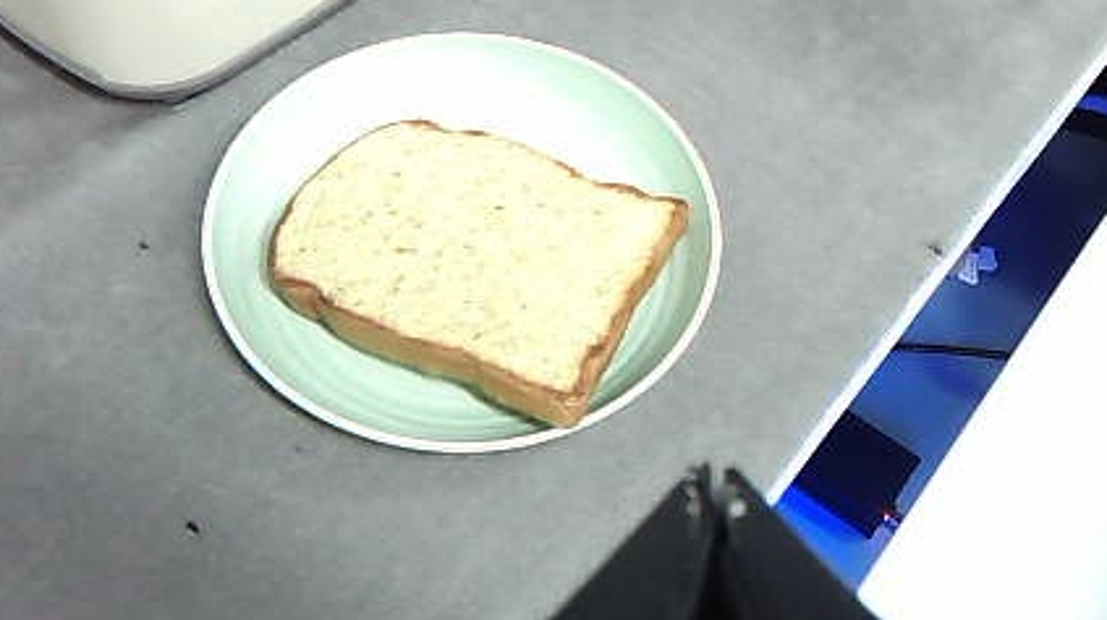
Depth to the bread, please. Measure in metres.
0.459 m
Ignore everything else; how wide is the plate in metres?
0.197 m
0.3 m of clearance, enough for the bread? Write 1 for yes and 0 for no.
1
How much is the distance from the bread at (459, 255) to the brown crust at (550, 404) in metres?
0.075 m
